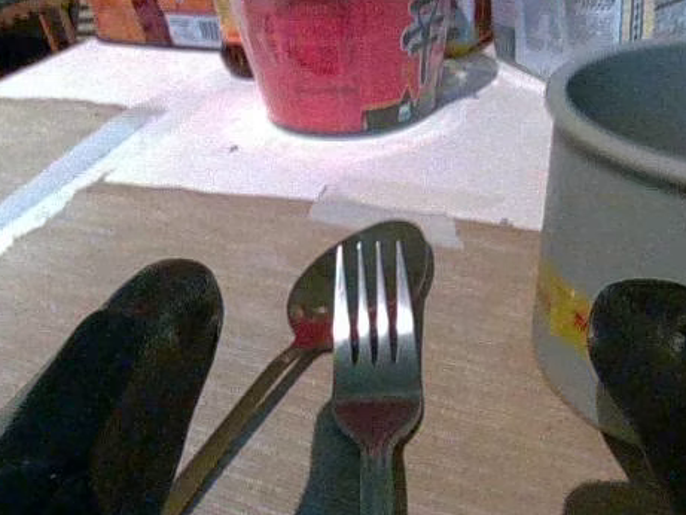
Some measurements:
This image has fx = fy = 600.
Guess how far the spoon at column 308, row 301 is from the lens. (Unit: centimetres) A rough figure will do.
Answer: I'd say 20 centimetres.
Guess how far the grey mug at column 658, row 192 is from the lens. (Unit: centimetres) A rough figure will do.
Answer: I'd say 10 centimetres.
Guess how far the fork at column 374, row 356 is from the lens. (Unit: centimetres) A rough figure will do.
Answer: I'd say 17 centimetres.
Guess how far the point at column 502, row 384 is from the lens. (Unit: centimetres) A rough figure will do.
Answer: I'd say 17 centimetres.
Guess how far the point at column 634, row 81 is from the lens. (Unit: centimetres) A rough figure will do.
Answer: I'd say 15 centimetres.
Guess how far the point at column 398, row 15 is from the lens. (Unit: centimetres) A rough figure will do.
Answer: I'd say 28 centimetres.
